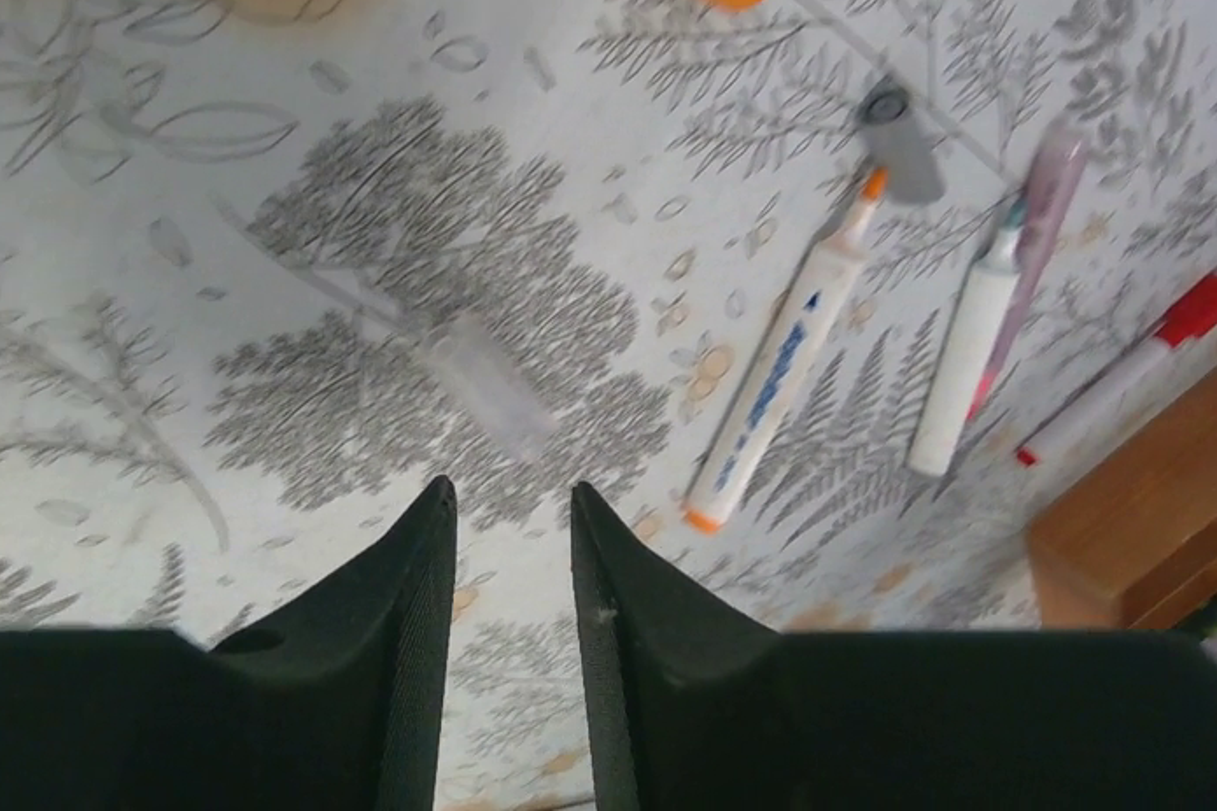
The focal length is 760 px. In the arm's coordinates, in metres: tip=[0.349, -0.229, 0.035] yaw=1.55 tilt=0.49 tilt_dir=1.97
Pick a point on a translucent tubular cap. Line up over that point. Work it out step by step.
Translucent tubular cap: at (464, 356)
Spot straight below the gripper: (459, 406)
Offset right in the picture ~ 0.002 m
Offset up in the picture ~ 0.013 m
Picture right, in the arm's axes = (cos(yaw), sin(yaw)) = (cos(1.55), sin(1.55)) = (0.021, 1.000)
Picture up, in the arm's axes = (-sin(yaw), cos(yaw)) = (-1.000, 0.021)
Move = offset right * picture right + offset up * picture up = 0.002 * (0.021, 1.000) + 0.013 * (-1.000, 0.021) = (-0.013, 0.002) m
Target = tip + move = (0.349, -0.229) + (-0.013, 0.002) = (0.336, -0.227) m
Length of the move = sqrt((-0.013)**2 + 0.002**2) = 0.013 m
Lined up before the move (within 0.02 m)? 0.013 < 0.02, so yes
